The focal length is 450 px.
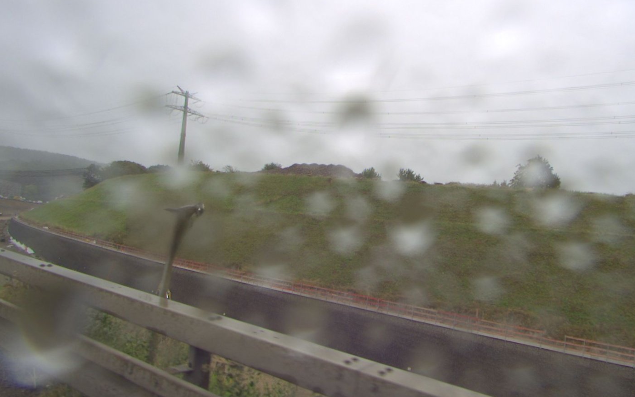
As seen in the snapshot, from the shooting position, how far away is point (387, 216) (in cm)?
7121

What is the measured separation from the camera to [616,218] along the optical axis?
51558 millimetres

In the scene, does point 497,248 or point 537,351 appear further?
point 497,248

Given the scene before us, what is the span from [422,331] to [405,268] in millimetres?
11626

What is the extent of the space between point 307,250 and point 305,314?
1449 cm

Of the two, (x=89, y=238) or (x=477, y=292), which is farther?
(x=477, y=292)

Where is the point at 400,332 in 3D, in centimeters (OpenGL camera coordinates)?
(846, -1312, -4418)

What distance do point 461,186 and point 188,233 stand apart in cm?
7273

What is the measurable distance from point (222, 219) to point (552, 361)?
39.4 metres

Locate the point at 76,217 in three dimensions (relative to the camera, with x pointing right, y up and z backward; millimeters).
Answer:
(-1462, -118, -2914)

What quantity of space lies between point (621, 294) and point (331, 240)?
126 feet

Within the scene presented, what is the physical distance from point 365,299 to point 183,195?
49.3 metres

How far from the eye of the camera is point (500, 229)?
54136 mm

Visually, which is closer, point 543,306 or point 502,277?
point 543,306

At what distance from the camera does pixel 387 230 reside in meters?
63.6

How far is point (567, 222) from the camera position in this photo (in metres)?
54.3

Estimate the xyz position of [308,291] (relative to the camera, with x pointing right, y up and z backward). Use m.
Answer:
(-1.11, -11.47, -56.83)

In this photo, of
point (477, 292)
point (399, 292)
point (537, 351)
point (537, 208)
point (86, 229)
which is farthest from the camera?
point (537, 208)

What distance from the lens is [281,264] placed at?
341 cm

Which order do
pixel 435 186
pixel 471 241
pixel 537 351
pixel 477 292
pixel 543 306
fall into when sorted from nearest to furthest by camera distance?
pixel 537 351, pixel 543 306, pixel 477 292, pixel 471 241, pixel 435 186

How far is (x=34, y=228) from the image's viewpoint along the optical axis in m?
2.87

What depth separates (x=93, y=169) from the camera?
118 inches

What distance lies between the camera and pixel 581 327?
36.7m
